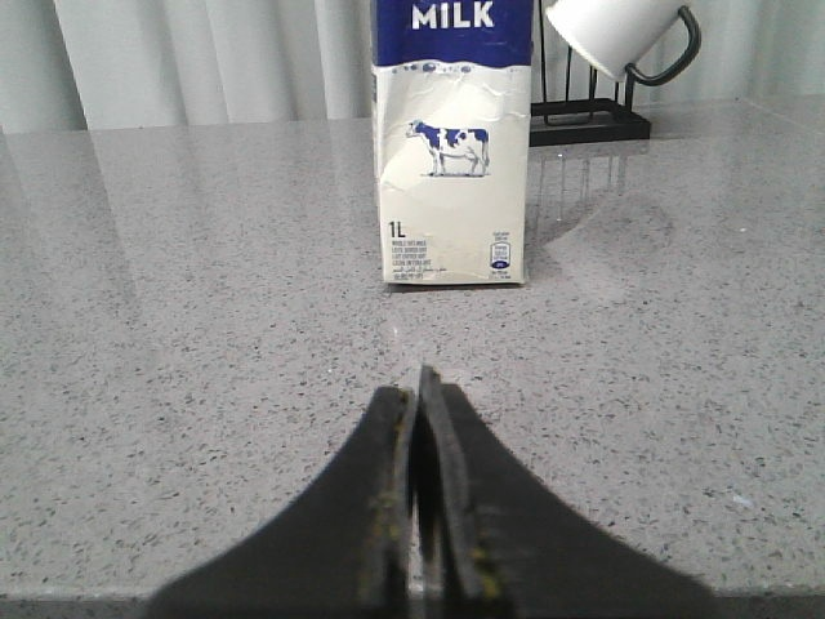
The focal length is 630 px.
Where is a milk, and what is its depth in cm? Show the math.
Pixel: (451, 181)
Opposite edges: (374, 143), (529, 143)
Size in pixels = 529 - 374 = 155 px
Real size ~ 7.3 cm
Distance from the camera = focal length * real size / size in pixels = 630 * 7.3 / 155 = 29.7 cm
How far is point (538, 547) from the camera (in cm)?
6.6
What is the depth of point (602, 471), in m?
0.210
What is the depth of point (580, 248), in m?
0.373
